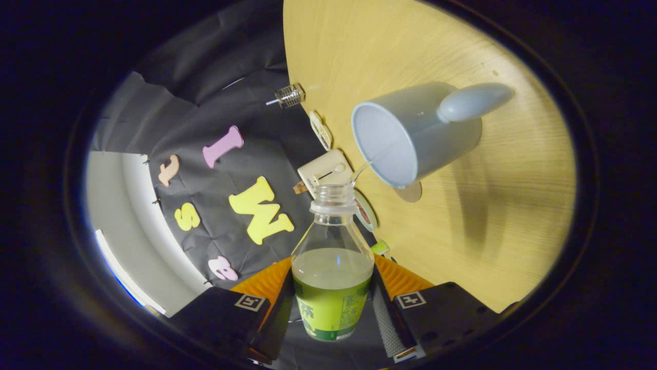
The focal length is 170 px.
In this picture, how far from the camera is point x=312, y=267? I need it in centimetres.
Approximately 9.6 centimetres.

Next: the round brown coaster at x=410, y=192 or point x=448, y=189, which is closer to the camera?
It's point x=448, y=189.

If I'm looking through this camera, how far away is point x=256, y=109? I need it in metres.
Looks like 0.759 metres.

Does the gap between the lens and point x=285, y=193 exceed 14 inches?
yes

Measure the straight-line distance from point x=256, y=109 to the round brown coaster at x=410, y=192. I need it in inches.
roughly 35.8 inches

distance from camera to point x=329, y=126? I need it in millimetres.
The depth is 503 millimetres.

